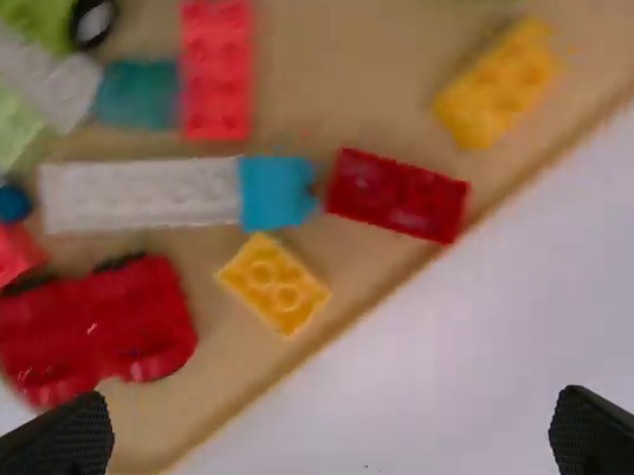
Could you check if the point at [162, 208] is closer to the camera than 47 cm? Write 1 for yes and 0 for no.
1
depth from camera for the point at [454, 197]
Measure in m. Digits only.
0.217
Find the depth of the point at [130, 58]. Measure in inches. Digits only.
9.1
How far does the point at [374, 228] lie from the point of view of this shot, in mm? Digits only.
242
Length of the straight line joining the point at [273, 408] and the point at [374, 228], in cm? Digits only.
11.7
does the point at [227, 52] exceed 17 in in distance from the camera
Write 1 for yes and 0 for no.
0
